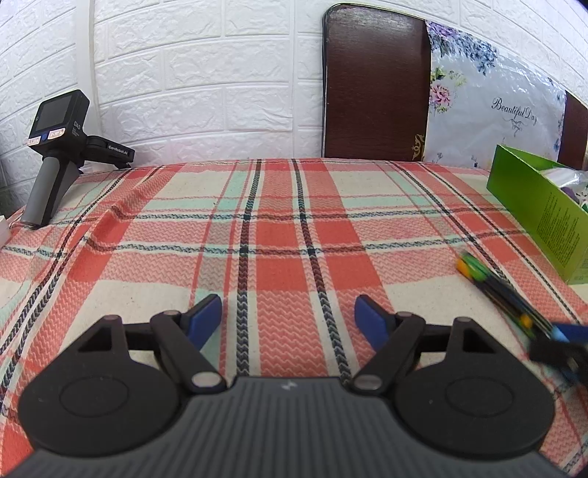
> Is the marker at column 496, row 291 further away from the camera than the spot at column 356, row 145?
No.
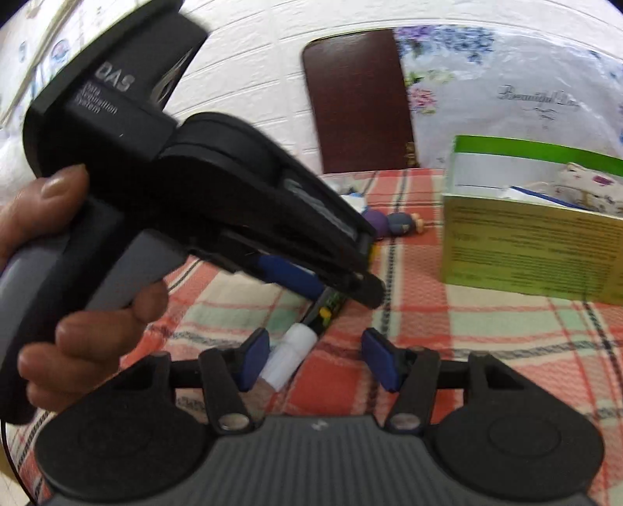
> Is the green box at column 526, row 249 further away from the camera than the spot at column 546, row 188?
No.
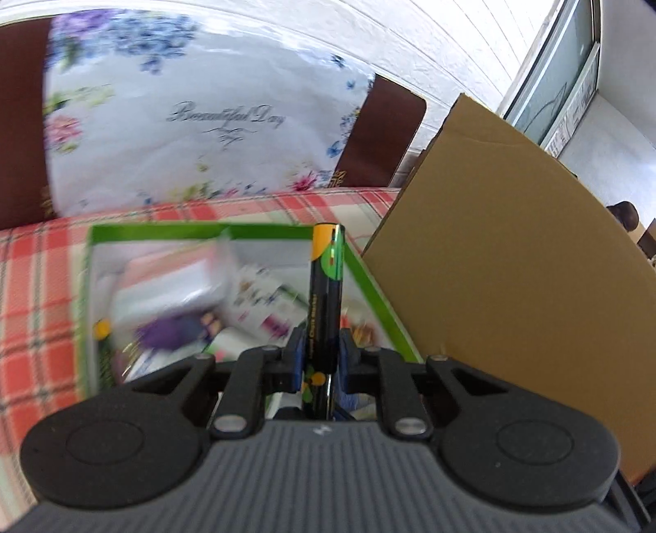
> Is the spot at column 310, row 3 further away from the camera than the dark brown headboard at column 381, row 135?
No.
